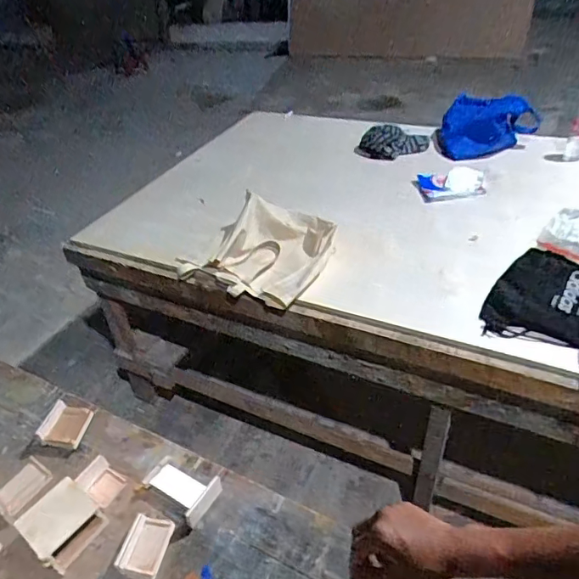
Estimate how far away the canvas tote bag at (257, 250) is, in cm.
135.3
